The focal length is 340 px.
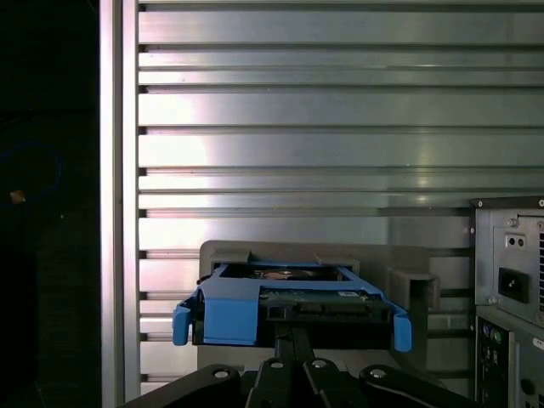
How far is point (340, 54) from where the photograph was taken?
32.2cm

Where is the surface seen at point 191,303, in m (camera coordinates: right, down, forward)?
(-0.043, 0.050, 0.177)

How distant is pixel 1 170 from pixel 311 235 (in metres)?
1.231

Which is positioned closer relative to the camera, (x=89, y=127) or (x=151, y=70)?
(x=151, y=70)

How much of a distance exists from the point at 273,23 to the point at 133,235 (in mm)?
244

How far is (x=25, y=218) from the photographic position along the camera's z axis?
43.43 inches

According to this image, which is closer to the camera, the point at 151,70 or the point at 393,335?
the point at 393,335

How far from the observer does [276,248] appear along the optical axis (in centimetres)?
31.7

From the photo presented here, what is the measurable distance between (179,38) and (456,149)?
0.288 meters

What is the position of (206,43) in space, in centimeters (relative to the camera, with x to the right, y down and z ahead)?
(-6.3, -15.8, 32.1)

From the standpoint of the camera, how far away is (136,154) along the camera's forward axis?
12.66 inches

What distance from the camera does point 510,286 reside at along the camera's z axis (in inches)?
11.29

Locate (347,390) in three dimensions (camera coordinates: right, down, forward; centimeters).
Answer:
(2.0, 4.9, 8.9)

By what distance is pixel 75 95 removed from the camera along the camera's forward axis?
111.0 cm

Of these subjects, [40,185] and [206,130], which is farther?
[40,185]

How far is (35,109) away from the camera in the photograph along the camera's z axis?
3.590 feet

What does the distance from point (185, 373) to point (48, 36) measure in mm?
1278

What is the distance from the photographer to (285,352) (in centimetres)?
12.7

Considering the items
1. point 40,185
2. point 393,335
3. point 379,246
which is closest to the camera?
point 393,335

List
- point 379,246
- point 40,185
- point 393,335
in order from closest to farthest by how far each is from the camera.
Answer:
point 393,335
point 379,246
point 40,185

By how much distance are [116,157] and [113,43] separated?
109 millimetres

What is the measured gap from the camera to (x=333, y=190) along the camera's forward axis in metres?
0.322

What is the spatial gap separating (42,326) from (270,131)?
118.2cm
